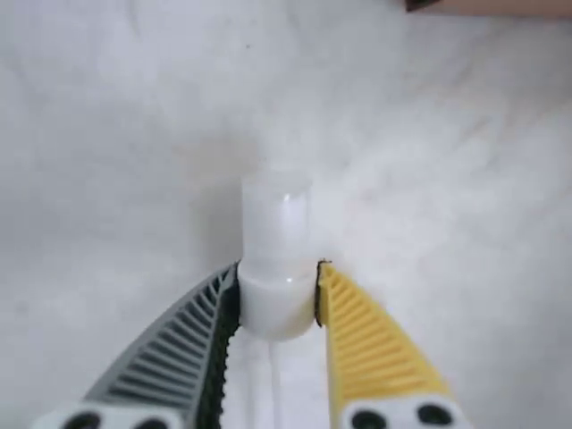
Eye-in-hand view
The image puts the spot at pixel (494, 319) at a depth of 0.146 m.
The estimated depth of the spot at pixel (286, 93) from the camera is 0.123 m.
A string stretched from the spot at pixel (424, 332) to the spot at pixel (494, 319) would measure 0.025 m.
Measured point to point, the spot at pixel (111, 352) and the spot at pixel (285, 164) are 0.091 m apart.
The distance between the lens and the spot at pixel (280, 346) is 0.145 m.
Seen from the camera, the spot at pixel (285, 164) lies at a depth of 0.128 m.
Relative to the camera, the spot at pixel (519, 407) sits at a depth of 0.156 m.
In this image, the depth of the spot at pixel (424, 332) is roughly 0.146 m.
